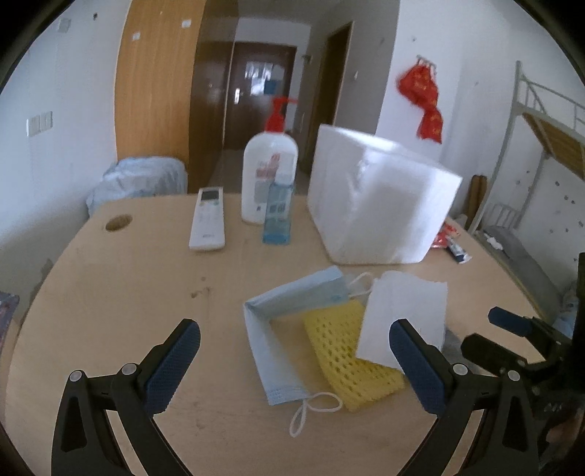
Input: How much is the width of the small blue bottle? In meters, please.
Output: It's about 0.032 meters across.
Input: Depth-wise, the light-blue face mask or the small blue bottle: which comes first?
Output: The light-blue face mask, by the look of it.
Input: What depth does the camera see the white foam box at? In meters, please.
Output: Looks like 0.246 meters.
